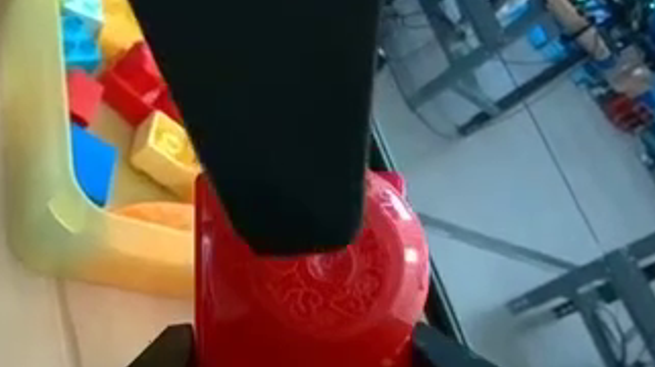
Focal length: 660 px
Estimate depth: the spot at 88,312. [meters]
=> ~0.308 m
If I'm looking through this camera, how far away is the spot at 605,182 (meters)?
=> ~4.772 m
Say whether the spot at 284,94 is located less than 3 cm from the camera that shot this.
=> no
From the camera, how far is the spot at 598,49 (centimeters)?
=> ~354.1 cm
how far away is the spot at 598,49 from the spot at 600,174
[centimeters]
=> ~147.1 cm
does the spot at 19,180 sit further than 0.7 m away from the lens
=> no
